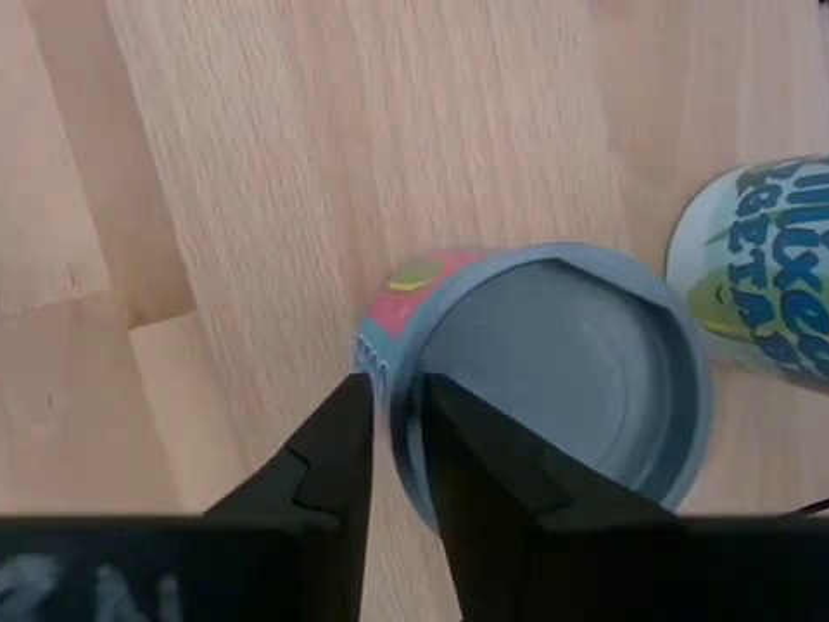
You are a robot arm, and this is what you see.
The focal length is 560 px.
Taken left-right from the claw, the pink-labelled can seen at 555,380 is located 0.035 m to the right.
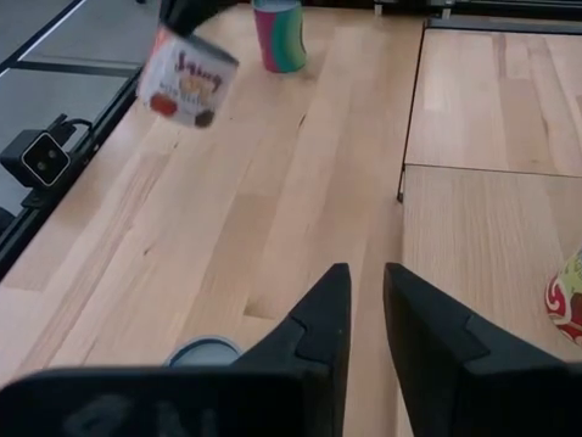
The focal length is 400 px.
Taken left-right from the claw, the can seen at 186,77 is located 0.120 m to the left.
